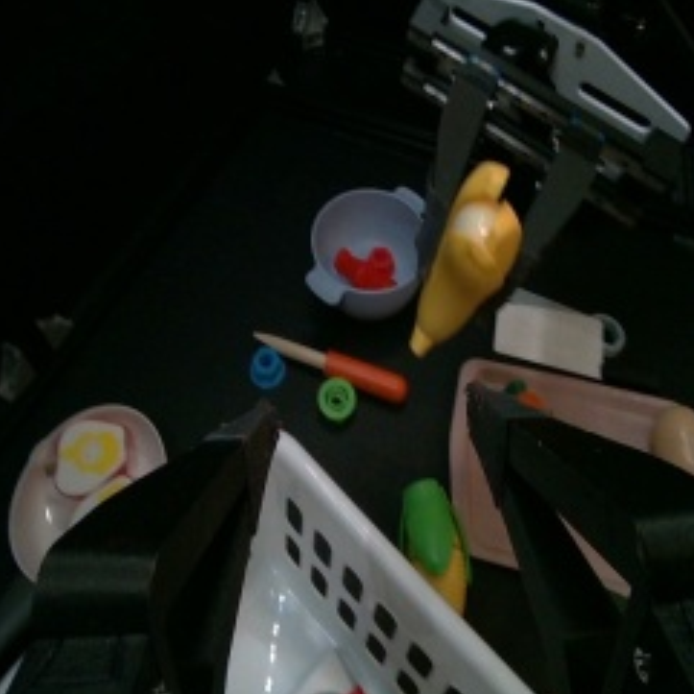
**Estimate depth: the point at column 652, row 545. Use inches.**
Estimated at 2.8 inches.

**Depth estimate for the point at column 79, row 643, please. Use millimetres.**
It's 69 millimetres away.

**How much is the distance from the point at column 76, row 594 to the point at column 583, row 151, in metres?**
Around 0.221 metres, point to point.

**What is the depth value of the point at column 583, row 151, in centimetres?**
That's 20.2 centimetres.

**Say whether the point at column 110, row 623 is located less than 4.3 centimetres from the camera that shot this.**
No

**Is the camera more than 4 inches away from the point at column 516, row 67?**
Yes

